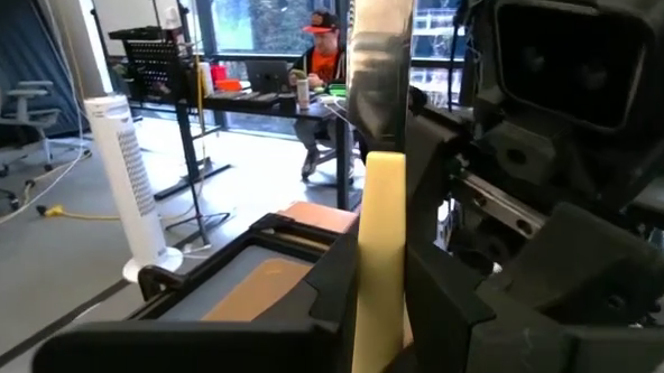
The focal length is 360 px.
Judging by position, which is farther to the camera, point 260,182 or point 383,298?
point 260,182

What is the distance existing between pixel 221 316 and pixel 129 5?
424.4 cm

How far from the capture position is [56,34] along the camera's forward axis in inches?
142.24

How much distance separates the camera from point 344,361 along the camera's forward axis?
0.063 metres

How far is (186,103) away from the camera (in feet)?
7.194

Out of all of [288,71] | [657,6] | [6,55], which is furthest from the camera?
[6,55]

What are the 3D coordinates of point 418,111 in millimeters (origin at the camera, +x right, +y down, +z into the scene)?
(36, -31, 149)

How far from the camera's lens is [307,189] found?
2770mm

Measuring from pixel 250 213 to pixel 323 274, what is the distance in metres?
2.464

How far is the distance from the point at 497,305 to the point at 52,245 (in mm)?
2730

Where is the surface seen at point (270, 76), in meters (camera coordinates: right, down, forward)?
(-0.369, -0.667, 2.211)

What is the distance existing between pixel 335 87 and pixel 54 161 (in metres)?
2.831

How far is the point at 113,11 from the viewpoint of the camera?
377.0cm

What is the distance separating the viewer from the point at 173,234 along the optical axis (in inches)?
88.59

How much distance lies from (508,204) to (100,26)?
4.832 metres

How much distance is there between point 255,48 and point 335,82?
1.538 metres

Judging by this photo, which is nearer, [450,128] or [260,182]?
[450,128]

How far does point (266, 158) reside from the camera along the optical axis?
3397mm

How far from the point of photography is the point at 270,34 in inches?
138.48

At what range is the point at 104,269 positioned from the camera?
6.431 ft

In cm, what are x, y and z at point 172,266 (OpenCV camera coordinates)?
(-83.9, 41.8, 193.1)

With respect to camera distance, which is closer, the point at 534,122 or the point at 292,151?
the point at 534,122

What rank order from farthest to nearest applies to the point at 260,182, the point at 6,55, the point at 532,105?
the point at 6,55
the point at 260,182
the point at 532,105
